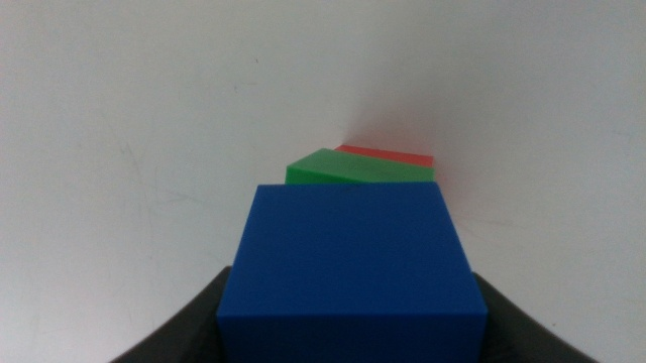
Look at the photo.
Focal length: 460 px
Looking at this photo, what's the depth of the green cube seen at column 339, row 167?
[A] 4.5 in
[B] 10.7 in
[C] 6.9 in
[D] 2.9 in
C
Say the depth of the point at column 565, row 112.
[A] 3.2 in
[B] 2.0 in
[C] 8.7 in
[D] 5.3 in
C
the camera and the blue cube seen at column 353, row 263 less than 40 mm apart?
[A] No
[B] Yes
A
